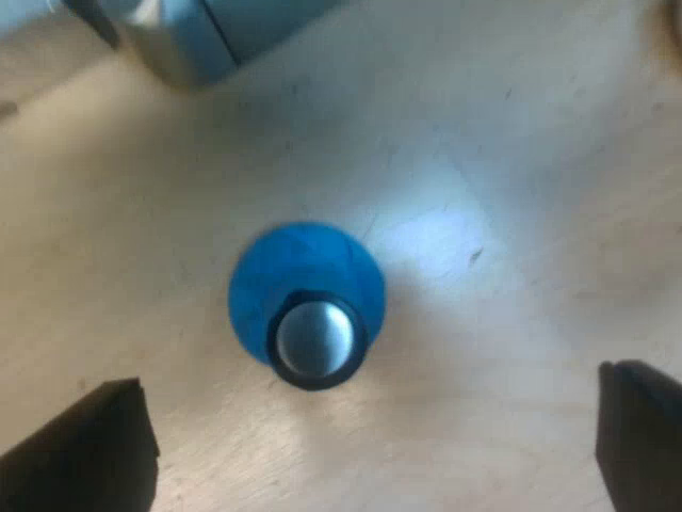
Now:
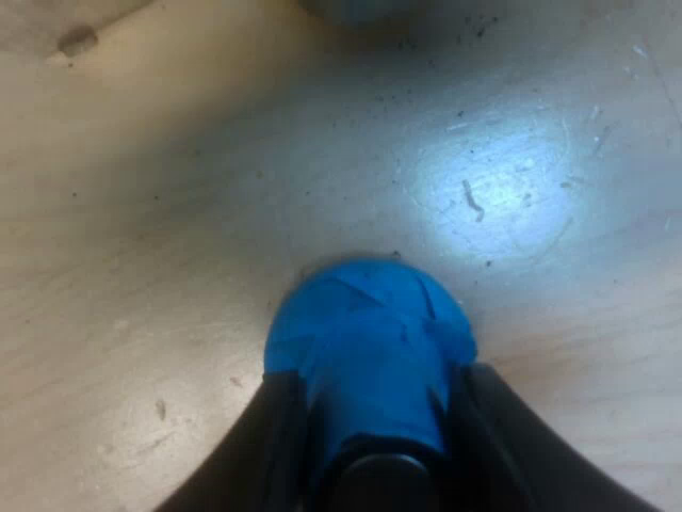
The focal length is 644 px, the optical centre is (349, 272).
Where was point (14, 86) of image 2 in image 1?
out of view
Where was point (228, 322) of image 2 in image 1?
[143, 331]
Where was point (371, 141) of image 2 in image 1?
[232, 199]
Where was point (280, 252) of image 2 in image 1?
[177, 278]
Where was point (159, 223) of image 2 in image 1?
[91, 266]
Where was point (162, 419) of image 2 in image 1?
hidden
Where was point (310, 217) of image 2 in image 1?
[196, 252]
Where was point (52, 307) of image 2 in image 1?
[17, 332]
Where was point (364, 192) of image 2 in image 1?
[232, 233]
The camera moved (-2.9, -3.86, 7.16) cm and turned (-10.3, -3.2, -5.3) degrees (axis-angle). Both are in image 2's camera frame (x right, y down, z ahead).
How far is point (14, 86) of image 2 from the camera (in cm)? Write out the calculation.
Match in image 1: out of view, so can't triangulate
Estimated depth ≈ 14.5 cm
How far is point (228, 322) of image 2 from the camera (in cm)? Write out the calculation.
Match in image 1: (143, 331)
Lens distortion: small
Without the rotation = (143, 331) rotated by (10.3, 3.2, 5.3) degrees = (182, 198)
Parallax in y = 198 − 322 = -124 px
Pixels from centre = 198 − 272 = -74 px
Depth = (focal length × move down − pixels from centre × move ahead) ÷ parallax = (644 × (-3.86) − (-74) × 7.16) ÷ (-124) = (-2485.84 − (-529.84)) ÷ (-124) = -1956 ÷ (-124) = 15.8 cm
